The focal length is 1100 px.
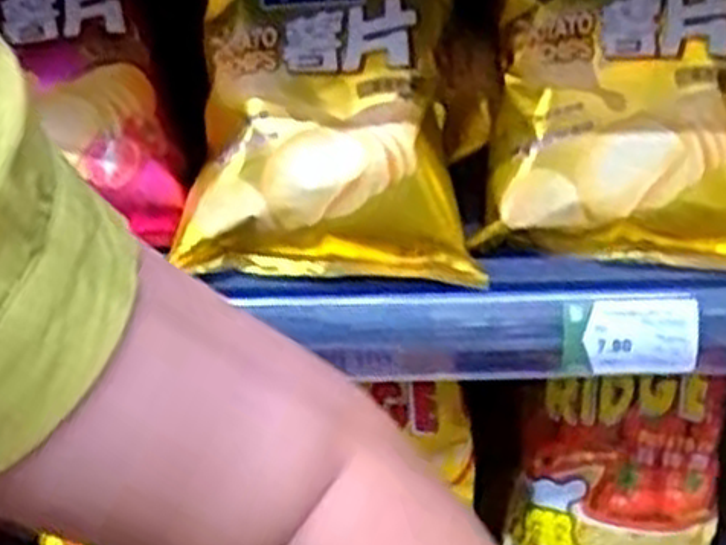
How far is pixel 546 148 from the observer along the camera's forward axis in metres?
0.57

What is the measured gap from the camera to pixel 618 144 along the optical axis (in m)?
0.56

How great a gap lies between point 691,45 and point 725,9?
0.92 inches

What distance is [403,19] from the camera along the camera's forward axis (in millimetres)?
574

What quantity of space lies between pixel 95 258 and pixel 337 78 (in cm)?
33.4

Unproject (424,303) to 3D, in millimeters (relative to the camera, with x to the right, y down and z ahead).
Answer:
(33, 16, 597)

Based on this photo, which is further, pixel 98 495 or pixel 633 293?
pixel 633 293

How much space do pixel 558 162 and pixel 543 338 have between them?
95mm

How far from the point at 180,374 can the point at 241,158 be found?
0.984ft

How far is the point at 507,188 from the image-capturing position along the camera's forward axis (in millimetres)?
585

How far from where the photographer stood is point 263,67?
0.57 m

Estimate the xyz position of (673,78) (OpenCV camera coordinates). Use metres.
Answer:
(0.157, -0.098, 0.564)

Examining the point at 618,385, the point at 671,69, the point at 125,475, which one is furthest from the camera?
the point at 618,385

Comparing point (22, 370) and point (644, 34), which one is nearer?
point (22, 370)

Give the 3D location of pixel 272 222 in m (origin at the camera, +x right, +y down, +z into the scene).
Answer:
(-0.047, -0.026, 0.568)

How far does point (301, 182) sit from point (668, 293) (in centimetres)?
20.4

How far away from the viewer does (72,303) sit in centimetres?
24.7

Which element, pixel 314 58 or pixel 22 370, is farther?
pixel 314 58

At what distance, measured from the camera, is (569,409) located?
71.5cm

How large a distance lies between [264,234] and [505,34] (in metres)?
0.17

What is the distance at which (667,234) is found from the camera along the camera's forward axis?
0.59 metres

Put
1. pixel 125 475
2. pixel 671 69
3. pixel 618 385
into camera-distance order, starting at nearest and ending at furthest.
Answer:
pixel 125 475 → pixel 671 69 → pixel 618 385

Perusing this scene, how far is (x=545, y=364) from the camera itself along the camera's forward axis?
0.60m
